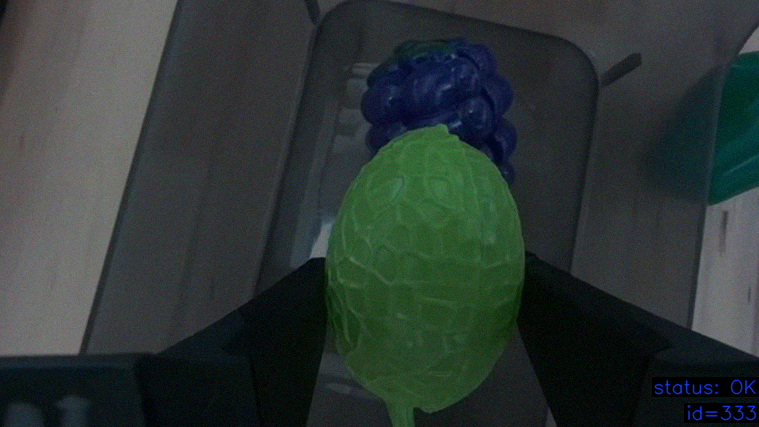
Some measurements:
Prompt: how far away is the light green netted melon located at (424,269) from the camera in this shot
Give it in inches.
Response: 3.2

